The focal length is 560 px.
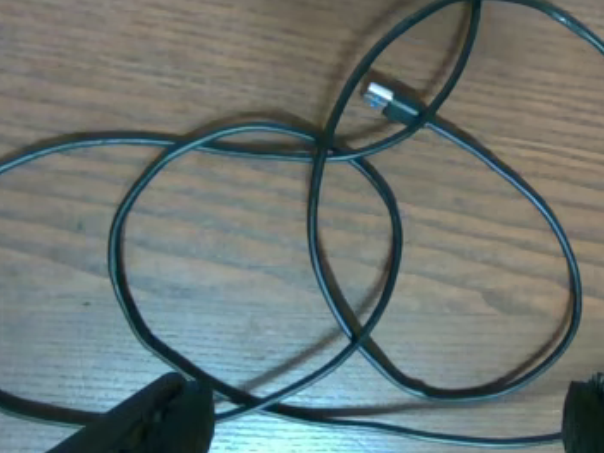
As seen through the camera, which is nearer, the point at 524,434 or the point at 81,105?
the point at 81,105

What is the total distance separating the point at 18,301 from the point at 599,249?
0.955 ft

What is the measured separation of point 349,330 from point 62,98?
6.74 inches

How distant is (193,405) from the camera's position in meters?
0.102

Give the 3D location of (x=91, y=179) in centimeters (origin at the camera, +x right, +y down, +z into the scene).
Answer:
(-9.4, -2.2, 27.2)

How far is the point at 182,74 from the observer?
10.67 inches

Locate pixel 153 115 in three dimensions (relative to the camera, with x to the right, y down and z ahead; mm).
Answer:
(-67, -52, 272)

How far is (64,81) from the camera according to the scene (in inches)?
10.58

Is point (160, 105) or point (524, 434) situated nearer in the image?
point (160, 105)

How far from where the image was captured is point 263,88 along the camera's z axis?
27.3cm

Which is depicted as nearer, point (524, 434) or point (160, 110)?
point (160, 110)

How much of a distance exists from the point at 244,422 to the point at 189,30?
190 millimetres

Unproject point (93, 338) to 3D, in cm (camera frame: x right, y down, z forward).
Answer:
(-9.4, 5.2, 27.7)

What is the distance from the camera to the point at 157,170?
272mm

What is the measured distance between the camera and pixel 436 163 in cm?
28.0

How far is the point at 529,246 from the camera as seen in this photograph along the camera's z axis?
28.5 centimetres

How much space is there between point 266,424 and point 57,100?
18.1 cm

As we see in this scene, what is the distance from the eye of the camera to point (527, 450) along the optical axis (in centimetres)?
29.2

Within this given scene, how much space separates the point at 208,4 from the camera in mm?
269

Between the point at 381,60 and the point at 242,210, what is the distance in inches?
3.97

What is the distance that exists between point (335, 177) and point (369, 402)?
11.6 cm
